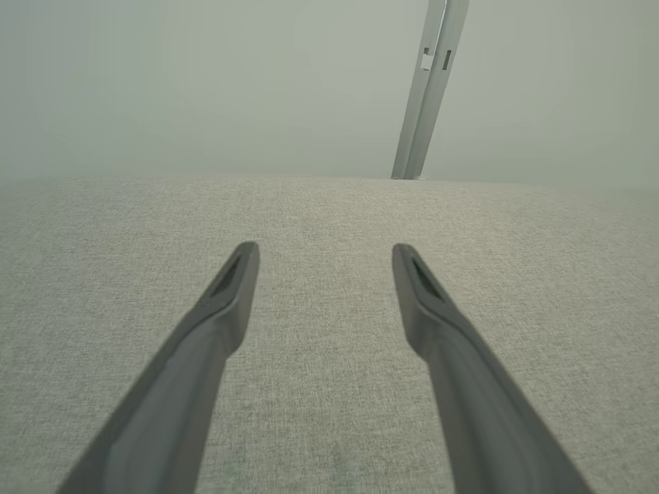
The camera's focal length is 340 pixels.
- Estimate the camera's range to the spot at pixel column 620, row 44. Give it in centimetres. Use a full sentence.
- The estimated depth of the spot at pixel column 620, row 44 from the camera is 65.6 centimetres.
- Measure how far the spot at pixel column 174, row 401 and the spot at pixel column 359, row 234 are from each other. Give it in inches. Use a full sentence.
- Taking depth into account, the spot at pixel column 174, row 401 and the spot at pixel column 359, row 234 are 10.1 inches apart.
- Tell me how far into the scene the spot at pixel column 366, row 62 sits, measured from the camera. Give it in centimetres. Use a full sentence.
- From where the picture was taken, the spot at pixel column 366, row 62 is about 61.2 centimetres away.
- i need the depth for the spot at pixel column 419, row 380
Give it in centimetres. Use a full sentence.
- Relative to the camera, the spot at pixel column 419, row 380 sits at a depth of 19.7 centimetres.
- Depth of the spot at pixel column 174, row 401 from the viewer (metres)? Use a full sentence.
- The camera sees the spot at pixel column 174, row 401 at a depth of 0.060 metres.
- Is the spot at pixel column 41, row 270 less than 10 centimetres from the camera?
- no
